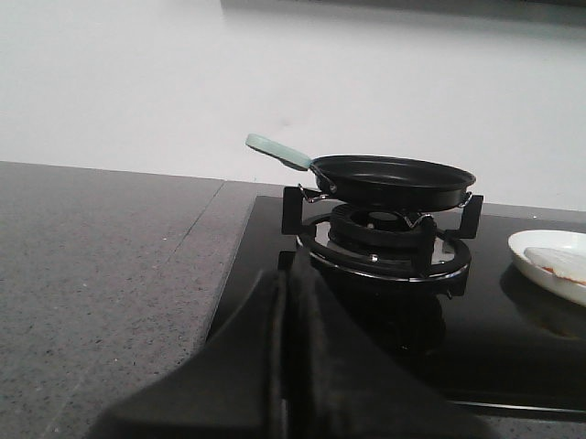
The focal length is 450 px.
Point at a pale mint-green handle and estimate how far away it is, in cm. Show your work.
Position in the image: (294, 159)
Edges: (246, 139), (309, 165)
Apparent span = √((309 - 246)² + (165 - 139)²) = 68 px
Actual span ≈ 6.0 cm
Depth = focal length × actual span / apparent span = 450 × 6.0 / 68 = 39.7 cm
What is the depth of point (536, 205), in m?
0.753
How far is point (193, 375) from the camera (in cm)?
6.8
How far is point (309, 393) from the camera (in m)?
0.076
